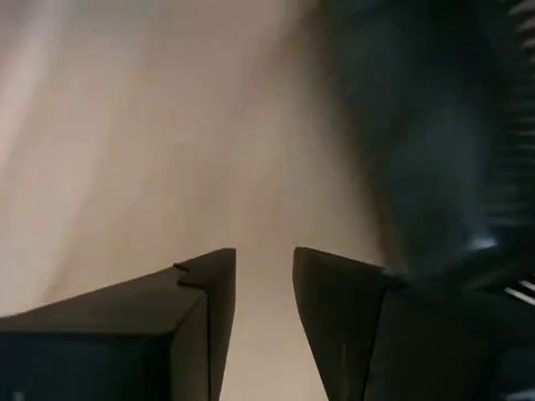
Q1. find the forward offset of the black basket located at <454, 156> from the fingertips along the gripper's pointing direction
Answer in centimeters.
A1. approx. 4.3 cm

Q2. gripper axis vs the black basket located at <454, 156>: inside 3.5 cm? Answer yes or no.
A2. no

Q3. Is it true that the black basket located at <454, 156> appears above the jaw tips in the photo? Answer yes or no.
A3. yes

